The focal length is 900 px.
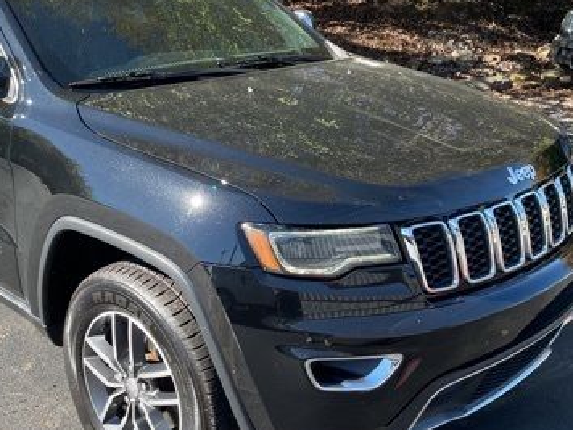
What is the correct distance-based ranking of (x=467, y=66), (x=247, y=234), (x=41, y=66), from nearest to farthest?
(x=247, y=234) < (x=41, y=66) < (x=467, y=66)

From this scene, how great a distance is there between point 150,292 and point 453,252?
925 millimetres

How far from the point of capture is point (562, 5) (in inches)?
572

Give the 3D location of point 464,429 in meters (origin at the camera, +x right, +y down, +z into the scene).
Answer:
(0.68, 0.82, 3.56)

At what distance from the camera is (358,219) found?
263 cm

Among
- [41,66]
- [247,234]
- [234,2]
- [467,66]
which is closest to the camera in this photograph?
[247,234]

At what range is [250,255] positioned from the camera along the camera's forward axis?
101 inches

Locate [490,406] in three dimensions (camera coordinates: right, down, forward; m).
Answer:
(0.73, 0.69, 3.36)

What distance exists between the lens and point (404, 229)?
2.67 m

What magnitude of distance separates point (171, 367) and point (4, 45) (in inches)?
58.1

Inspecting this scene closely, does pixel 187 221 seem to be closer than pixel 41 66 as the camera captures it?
Yes

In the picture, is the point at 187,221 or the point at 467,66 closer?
the point at 187,221

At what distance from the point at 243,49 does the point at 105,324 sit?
1479mm

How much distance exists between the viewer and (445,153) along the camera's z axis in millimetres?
3010

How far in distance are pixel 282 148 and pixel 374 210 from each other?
15.9 inches

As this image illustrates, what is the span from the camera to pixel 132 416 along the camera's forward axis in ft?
10.0

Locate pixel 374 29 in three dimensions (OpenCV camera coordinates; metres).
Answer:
(1.20, -2.57, 12.55)

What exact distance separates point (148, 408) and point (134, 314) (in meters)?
0.36

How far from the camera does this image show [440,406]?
2811 millimetres

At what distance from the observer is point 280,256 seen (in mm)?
2567

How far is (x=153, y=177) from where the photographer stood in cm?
278

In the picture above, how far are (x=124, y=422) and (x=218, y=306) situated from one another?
30.7 inches
